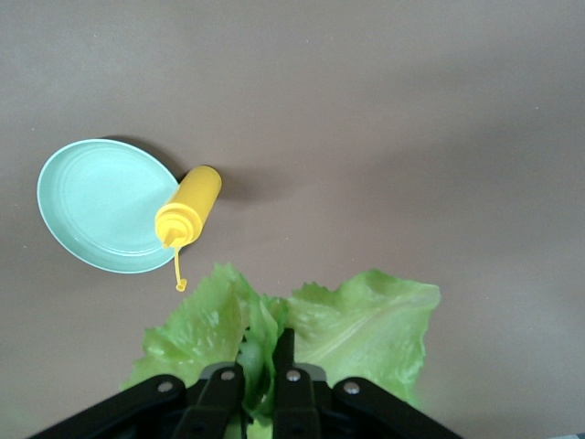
Measured from the camera, the farther of the spot at pixel (515, 405) and the spot at pixel (311, 129) is the spot at pixel (515, 405).
